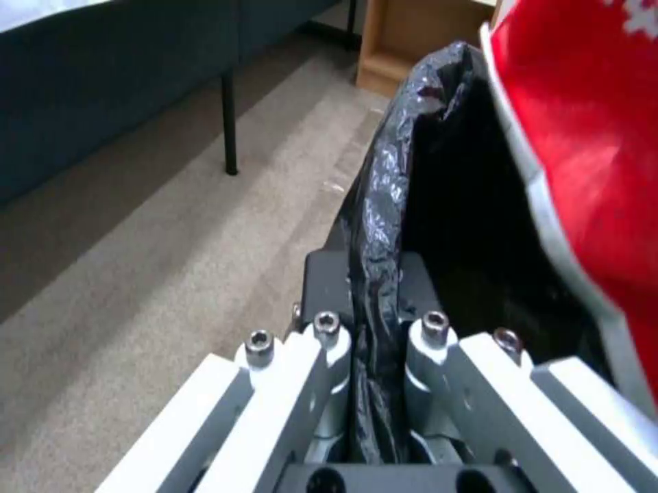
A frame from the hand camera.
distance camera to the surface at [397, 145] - 12.3 centimetres
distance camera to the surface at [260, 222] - 66.7 centimetres
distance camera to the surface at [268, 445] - 6.2 centimetres
